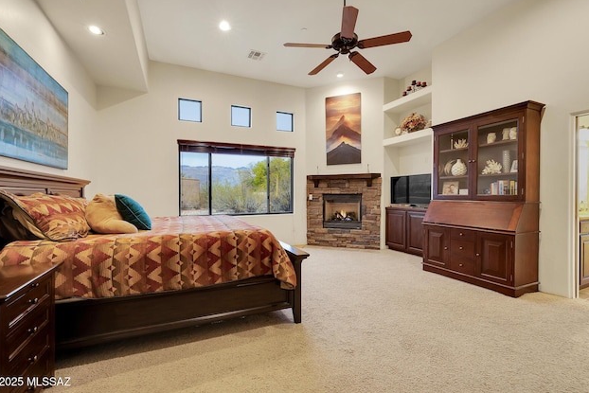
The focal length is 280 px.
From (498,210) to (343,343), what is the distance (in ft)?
8.61

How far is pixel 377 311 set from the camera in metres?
2.70

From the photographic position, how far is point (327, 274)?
13.0 ft

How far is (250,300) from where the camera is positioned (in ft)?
7.69

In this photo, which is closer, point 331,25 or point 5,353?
point 5,353

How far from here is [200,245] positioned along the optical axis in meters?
2.16

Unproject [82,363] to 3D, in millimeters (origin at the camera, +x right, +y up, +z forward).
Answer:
(-1422, -1120, 1849)

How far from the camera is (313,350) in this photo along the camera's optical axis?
78.6 inches

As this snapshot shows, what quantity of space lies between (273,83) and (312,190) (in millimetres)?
2447

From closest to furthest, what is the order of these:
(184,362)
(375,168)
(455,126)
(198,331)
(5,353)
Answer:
1. (5,353)
2. (184,362)
3. (198,331)
4. (455,126)
5. (375,168)

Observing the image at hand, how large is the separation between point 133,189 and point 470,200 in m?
5.29

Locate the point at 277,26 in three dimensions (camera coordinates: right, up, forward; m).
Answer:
(-0.24, 2.44, 3.99)

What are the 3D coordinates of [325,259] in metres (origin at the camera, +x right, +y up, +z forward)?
(0.53, -1.10, 4.80)

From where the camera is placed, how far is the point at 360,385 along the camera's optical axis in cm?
163

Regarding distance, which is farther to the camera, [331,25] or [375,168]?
[375,168]

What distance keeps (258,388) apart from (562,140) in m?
3.94

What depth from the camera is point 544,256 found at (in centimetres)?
328

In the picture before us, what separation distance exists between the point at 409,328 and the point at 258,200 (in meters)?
4.09

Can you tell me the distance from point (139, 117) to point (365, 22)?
3957 millimetres

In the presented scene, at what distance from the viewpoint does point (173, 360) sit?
6.20 ft

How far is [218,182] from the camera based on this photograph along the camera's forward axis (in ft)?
18.1

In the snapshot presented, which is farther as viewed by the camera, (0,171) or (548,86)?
(548,86)

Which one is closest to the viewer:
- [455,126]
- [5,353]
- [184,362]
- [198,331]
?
[5,353]
